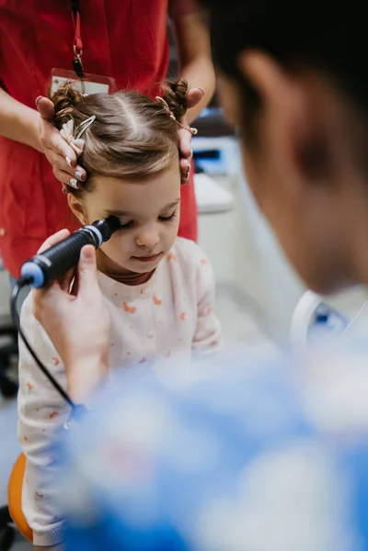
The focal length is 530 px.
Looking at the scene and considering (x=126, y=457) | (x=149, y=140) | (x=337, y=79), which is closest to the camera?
(x=337, y=79)

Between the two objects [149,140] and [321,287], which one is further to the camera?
[149,140]

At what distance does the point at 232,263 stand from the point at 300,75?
2.17 meters

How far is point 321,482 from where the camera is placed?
0.34 metres

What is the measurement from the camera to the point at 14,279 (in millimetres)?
1210

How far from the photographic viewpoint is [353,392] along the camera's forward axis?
15.4 inches

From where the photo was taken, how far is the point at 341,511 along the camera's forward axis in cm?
33

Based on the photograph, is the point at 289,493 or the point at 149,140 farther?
the point at 149,140

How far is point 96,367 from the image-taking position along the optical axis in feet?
2.24

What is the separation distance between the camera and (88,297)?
724mm

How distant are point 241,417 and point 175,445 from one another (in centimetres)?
5

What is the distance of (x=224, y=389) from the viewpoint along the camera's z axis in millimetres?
405

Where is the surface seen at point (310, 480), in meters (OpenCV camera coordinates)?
(0.08, 0.13, 0.34)

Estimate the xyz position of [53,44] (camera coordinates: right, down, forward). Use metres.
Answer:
(-0.22, -0.40, 0.92)

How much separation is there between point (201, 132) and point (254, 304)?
0.81 m

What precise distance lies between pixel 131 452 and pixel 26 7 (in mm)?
790

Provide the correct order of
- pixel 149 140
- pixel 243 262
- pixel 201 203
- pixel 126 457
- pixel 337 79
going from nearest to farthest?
1. pixel 337 79
2. pixel 126 457
3. pixel 149 140
4. pixel 201 203
5. pixel 243 262

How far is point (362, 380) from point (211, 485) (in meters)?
0.14

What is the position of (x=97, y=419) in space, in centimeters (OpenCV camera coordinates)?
(-6, 11, 39)

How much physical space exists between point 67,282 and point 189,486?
44cm

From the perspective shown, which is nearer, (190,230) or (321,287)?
(321,287)

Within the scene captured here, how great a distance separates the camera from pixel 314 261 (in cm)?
38

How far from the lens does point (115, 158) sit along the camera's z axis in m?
0.83
